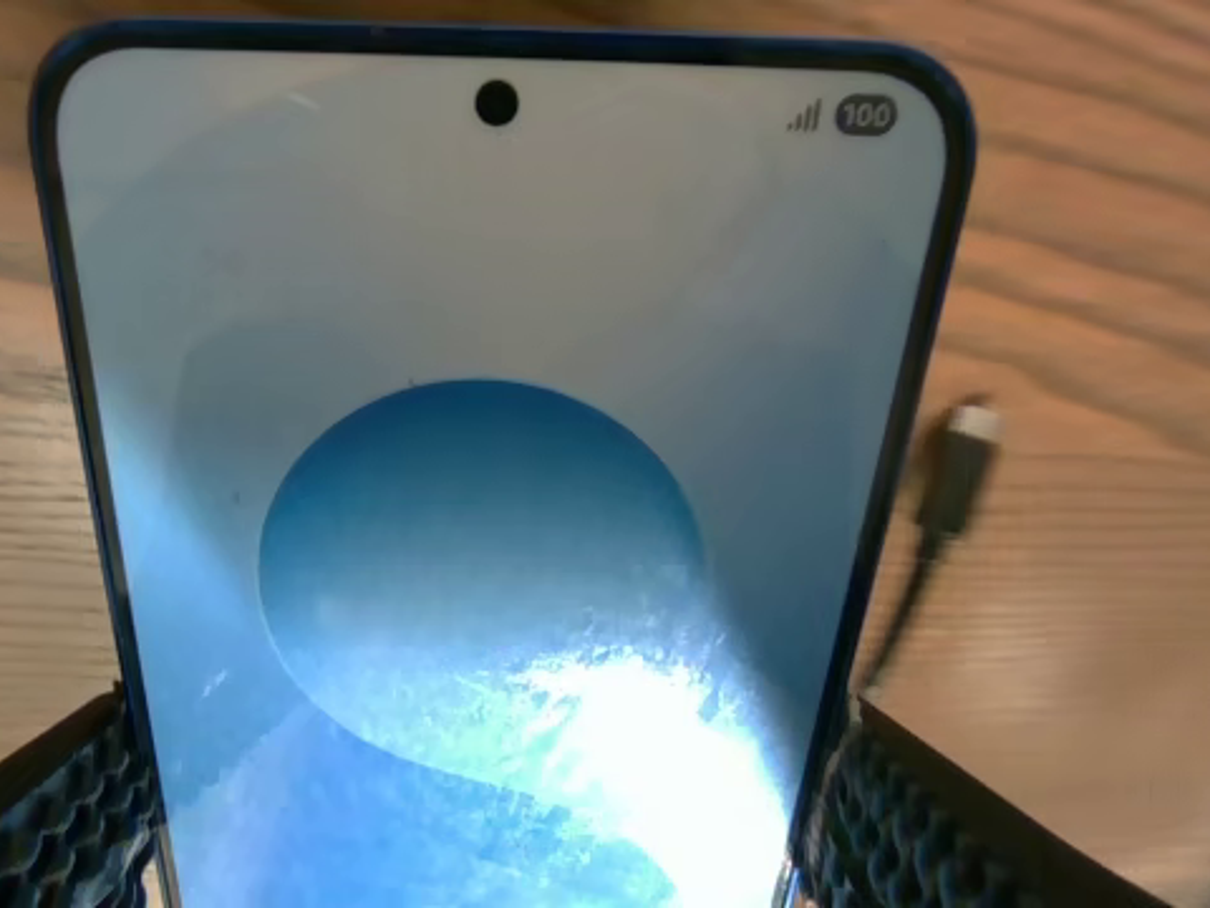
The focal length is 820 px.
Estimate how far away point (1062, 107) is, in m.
0.152
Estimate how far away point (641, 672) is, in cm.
8.3
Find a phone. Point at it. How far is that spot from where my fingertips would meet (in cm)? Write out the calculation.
Where the fingertips would meet: pixel (480, 745), depth: about 9.5 cm
Phone: pixel (500, 281), depth: about 6.9 cm
Ahead = object depth - fingertip depth = 6.9 - 9.5 = -2.6 cm
Right of the fingertips: about 0.2 cm
Down from the fingertips: about -4.8 cm
Distance = sqrt(ahead^2 + right^2 + down^2) = sqrt((-2.6)^2 + 0.2^2 + (-4.8)^2) = 5.5 cm
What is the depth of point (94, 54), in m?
0.063
